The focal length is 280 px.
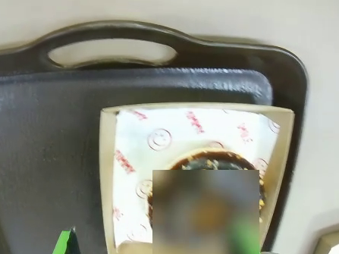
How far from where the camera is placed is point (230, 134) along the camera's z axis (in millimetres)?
215

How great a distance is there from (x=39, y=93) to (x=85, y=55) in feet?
0.145

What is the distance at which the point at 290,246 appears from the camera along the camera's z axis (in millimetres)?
286

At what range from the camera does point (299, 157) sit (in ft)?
0.807

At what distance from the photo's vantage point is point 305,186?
25.9cm

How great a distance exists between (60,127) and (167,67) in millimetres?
92

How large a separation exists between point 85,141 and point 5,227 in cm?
12.3

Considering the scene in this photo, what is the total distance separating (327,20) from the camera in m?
0.207

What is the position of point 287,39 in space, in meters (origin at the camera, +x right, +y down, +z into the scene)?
(0.097, -0.074, 0.207)

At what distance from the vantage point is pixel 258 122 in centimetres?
21.0

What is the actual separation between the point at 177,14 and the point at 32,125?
13.6cm

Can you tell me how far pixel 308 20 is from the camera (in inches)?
8.05

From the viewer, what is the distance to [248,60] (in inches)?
7.63

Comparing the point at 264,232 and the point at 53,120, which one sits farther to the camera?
the point at 264,232

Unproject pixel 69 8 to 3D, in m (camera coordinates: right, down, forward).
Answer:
(-0.070, -0.085, 0.175)

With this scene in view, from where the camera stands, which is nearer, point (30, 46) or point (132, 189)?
point (30, 46)

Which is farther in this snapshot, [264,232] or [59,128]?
[264,232]
